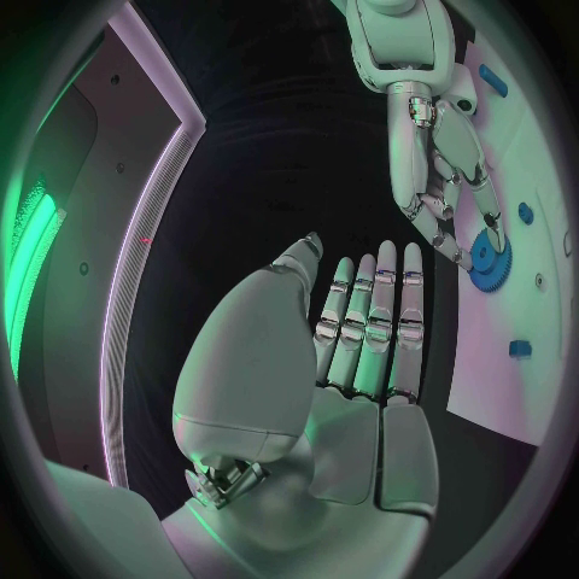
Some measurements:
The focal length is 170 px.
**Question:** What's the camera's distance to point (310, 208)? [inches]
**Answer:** Approx. 27.4 in

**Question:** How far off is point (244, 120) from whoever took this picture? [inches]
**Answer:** Approx. 38.6 in

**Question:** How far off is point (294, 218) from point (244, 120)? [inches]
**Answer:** Approx. 36.5 in

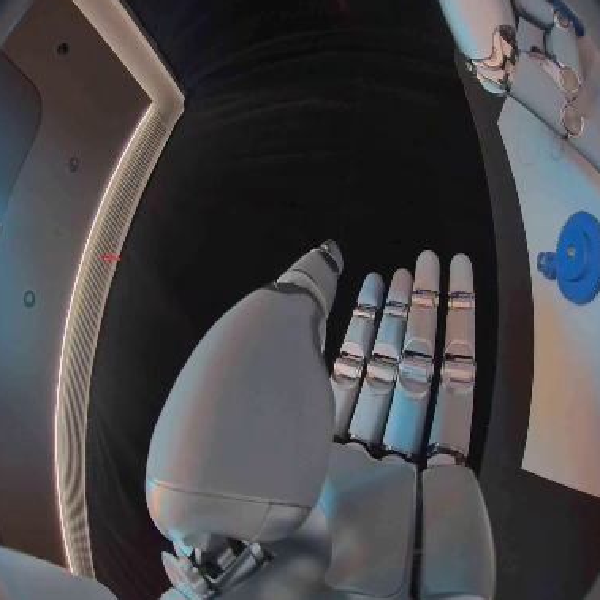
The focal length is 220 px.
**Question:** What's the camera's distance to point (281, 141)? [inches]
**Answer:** Approx. 32.4 in

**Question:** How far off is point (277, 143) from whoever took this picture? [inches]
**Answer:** Approx. 32.5 in

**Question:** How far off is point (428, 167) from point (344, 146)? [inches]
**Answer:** Approx. 12.2 in

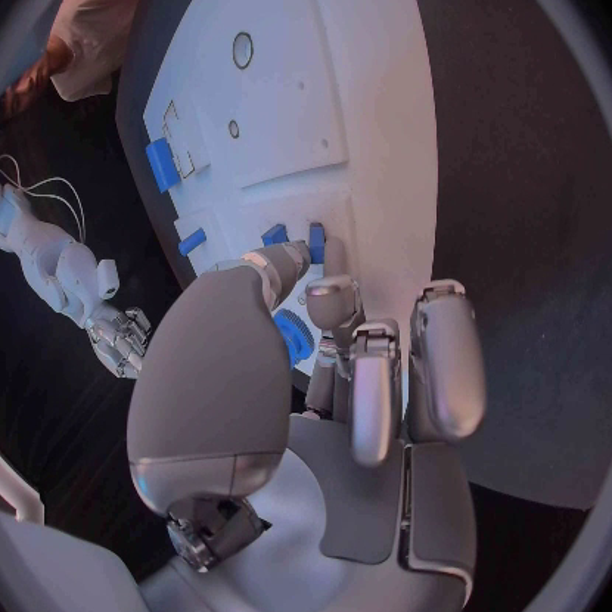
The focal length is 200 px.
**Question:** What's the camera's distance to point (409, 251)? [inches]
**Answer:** Approx. 4.4 in

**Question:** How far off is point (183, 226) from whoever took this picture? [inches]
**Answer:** Approx. 10.7 in

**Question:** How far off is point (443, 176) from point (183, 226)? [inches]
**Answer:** Approx. 12.8 in

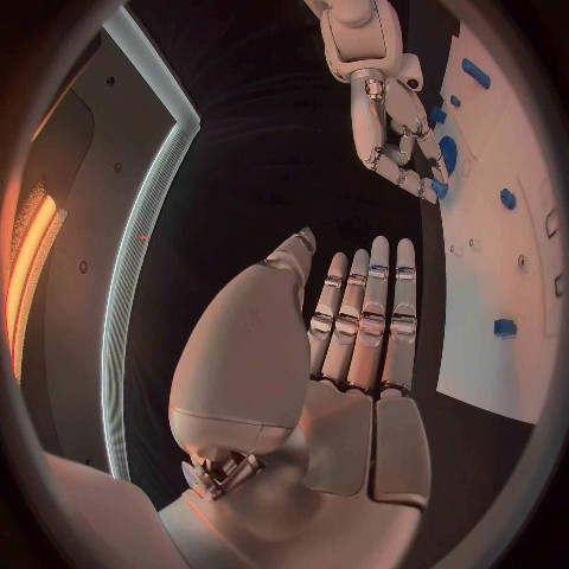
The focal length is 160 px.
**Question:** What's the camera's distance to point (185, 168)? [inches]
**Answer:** Approx. 40.4 in

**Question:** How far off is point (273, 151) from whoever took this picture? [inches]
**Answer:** Approx. 32.0 in

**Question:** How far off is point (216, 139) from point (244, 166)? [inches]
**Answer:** Approx. 19.0 in

